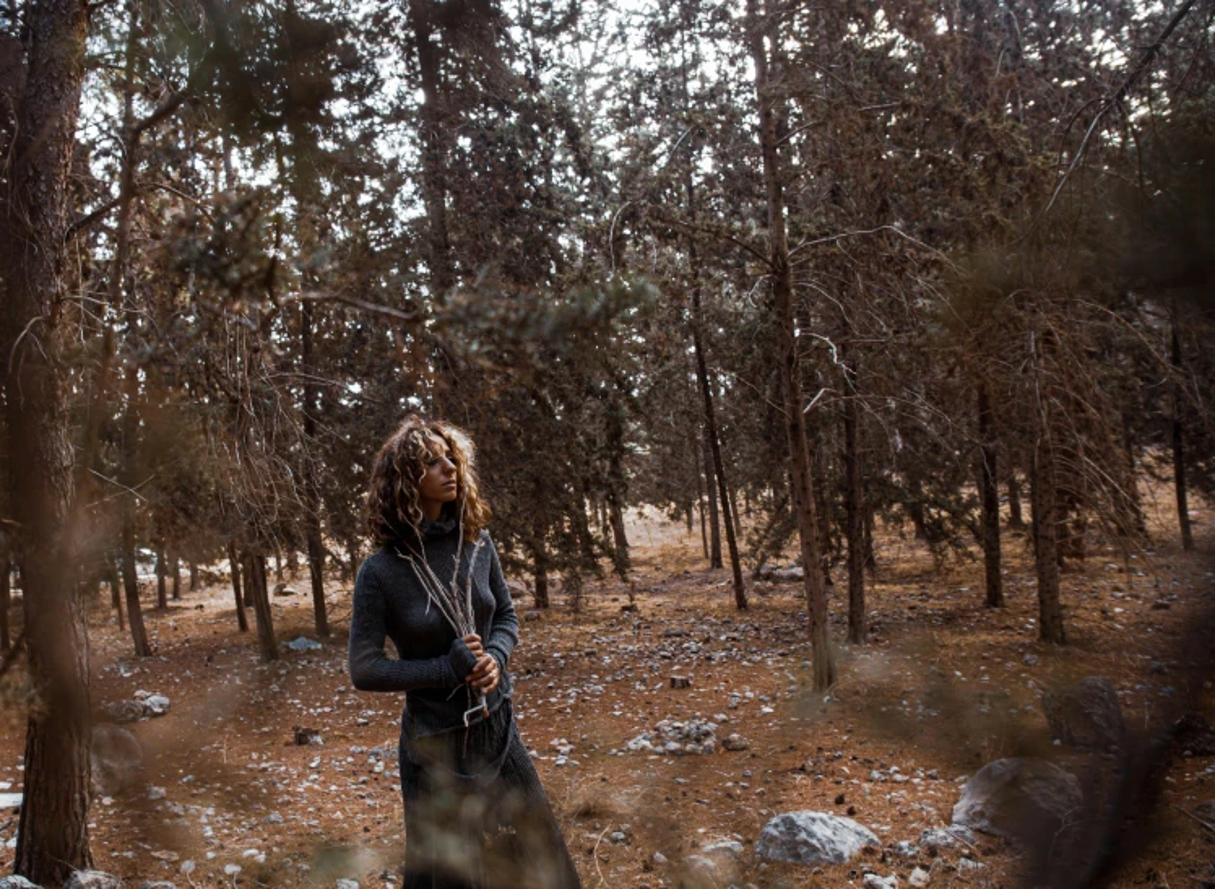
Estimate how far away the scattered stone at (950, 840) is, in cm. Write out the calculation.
Edge pixels: (918, 841), (975, 838)
Physical span ≈ 28.1 cm
Apparent span = √((975 - 918)² + (841 - 838)²) = 57 px
Focal length ≈ 860 px
Distance from the camera = focal length · physical span / apparent span = 860 · 28.1 / 57 = 424.0 cm
